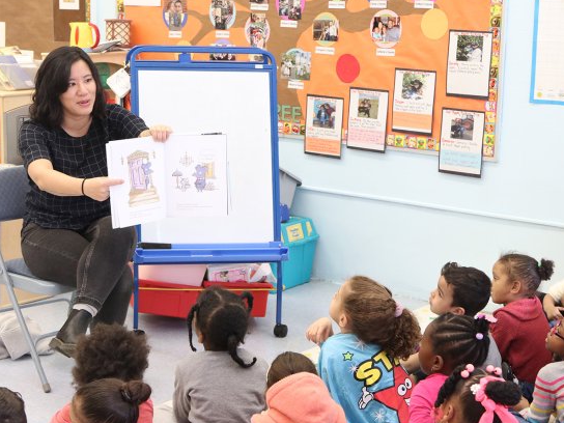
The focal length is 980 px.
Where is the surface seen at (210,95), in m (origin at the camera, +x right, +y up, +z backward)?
(-0.32, 0.52, -4.42)

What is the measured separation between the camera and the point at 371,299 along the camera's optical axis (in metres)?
2.75

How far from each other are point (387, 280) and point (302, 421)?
286 cm

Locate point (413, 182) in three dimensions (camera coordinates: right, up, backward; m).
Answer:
(0.65, 0.14, -4.88)

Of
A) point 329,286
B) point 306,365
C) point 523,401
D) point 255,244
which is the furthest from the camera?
point 329,286

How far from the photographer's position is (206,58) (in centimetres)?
548

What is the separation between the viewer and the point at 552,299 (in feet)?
12.3

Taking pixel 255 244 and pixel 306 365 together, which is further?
pixel 255 244

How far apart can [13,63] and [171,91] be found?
104cm

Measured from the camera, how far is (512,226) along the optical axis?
4.60 m

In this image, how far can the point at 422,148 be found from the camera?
4.81 m

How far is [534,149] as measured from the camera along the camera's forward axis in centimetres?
449

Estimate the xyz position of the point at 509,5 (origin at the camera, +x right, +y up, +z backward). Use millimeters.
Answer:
(1032, 934, -4460)

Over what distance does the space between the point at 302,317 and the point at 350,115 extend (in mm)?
1091

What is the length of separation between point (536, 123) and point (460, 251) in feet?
2.39

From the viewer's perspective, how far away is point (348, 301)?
110 inches

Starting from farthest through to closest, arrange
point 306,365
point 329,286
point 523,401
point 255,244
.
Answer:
point 329,286, point 255,244, point 523,401, point 306,365

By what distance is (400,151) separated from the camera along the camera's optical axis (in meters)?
4.90

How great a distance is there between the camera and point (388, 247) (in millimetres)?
5016

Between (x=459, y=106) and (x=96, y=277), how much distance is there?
2048 mm

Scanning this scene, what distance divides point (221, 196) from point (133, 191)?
567 millimetres

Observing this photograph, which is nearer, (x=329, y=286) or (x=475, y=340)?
(x=475, y=340)
